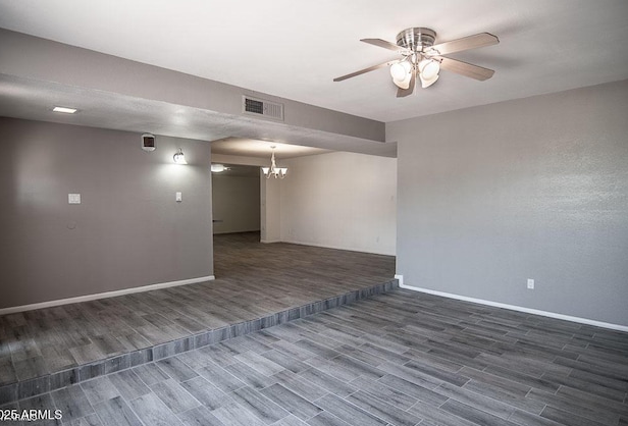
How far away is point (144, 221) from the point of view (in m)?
5.35

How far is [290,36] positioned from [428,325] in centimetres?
337

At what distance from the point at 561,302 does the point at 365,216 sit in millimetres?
4992

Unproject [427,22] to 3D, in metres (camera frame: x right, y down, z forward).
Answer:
(0.81, -1.36, 2.54)

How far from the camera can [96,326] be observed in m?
3.77

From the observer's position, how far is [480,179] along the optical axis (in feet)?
16.0

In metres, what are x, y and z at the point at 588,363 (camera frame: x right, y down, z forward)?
(2.46, 1.35, 3.18)

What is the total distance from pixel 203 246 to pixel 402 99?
393cm

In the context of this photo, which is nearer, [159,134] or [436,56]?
[436,56]

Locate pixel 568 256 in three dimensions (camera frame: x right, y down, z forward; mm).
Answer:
(3013, 514, 4201)

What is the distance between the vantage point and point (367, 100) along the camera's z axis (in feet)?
14.6

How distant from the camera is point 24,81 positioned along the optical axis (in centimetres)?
278

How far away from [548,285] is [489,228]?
37.8 inches

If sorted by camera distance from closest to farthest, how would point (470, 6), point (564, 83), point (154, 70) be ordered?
point (470, 6) < point (154, 70) < point (564, 83)

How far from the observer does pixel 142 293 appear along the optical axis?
17.1 ft

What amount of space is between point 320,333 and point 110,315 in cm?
248

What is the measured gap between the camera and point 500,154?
469 centimetres

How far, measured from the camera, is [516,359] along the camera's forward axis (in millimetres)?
3263

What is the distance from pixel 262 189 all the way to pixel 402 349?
8.06 m

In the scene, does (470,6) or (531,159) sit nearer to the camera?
(470,6)

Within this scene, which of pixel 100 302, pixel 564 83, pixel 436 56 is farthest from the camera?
pixel 100 302

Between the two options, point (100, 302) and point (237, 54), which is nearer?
point (237, 54)

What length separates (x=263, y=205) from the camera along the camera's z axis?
10.8 meters
